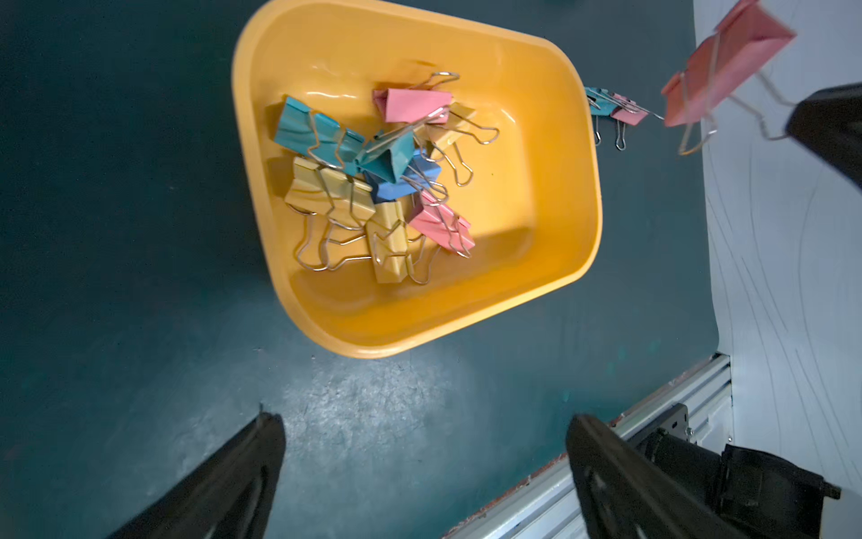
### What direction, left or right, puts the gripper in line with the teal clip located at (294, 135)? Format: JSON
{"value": "left"}

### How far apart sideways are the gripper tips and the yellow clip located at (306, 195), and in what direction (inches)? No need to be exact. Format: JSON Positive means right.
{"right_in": -3}

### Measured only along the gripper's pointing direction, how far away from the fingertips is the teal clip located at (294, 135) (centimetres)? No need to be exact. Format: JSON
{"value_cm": 12}

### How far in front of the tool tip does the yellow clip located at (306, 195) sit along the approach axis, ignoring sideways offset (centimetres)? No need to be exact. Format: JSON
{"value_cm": 11}

